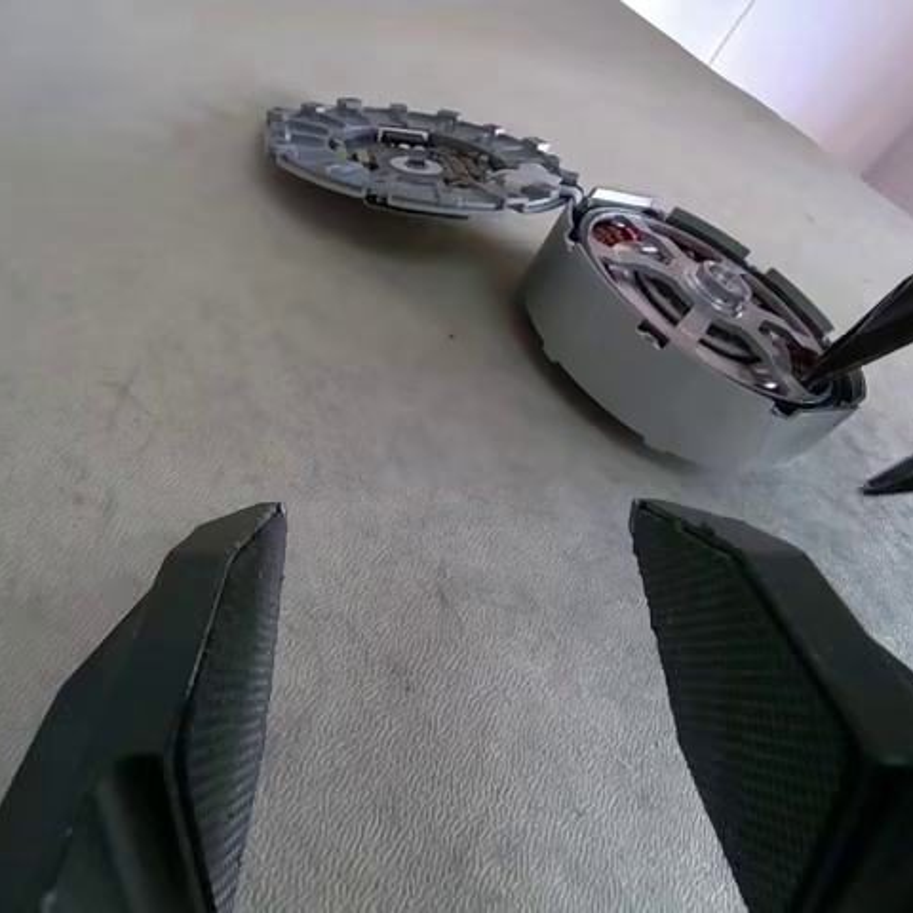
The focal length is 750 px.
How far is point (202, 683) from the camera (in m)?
0.066
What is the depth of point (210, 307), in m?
0.176
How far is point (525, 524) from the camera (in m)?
0.166
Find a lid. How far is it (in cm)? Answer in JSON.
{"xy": [396, 156], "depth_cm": 23.4}
